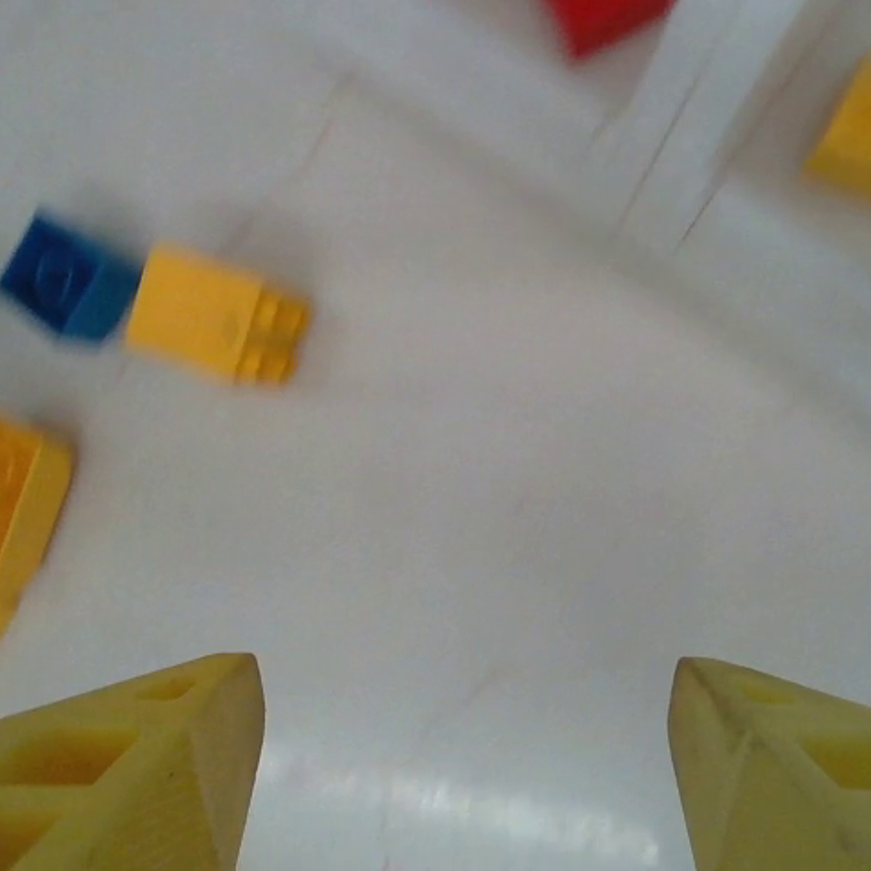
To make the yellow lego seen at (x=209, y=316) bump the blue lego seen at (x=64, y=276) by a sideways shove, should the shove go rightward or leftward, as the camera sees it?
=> leftward
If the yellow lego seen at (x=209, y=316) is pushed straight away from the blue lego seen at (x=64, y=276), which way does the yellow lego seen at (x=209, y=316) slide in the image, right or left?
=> right
